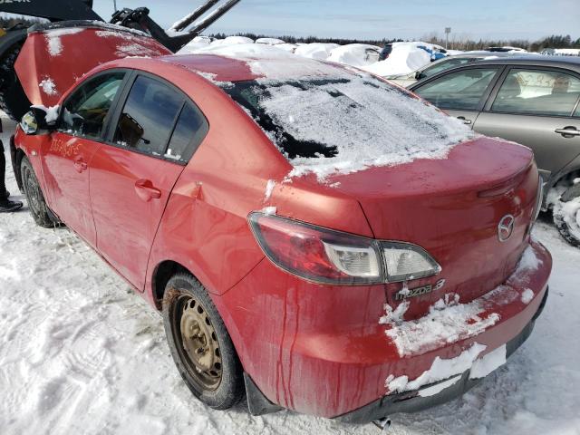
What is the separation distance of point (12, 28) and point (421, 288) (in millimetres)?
7532

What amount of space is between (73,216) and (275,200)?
211 cm

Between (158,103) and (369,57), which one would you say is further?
(369,57)

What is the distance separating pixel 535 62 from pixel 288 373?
4114 mm

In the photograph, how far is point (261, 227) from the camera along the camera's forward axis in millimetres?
1676

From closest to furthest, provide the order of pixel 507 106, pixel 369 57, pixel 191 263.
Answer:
pixel 191 263
pixel 507 106
pixel 369 57

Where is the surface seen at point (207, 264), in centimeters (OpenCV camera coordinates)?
(-34, 19, 190)

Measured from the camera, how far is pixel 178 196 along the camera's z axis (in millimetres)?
2059

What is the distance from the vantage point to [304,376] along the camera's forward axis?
65.2 inches

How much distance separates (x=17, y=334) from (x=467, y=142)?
2695mm

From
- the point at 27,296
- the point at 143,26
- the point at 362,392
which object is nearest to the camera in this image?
the point at 362,392

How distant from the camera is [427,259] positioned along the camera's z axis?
1643 mm

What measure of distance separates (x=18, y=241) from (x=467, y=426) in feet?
12.0

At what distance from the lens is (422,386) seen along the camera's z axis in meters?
1.68

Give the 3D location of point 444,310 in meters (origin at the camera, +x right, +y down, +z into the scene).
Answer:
(0.58, 0.35, 1.76)

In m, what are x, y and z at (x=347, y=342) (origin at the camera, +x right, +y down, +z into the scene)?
(0.20, 0.43, 1.60)

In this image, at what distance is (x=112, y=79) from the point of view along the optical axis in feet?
9.34

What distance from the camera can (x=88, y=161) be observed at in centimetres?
279

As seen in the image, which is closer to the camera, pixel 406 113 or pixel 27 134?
pixel 406 113

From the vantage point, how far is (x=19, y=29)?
6770mm

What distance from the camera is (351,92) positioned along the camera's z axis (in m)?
2.48

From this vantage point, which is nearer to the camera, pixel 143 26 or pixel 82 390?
pixel 82 390

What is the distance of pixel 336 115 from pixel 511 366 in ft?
5.46
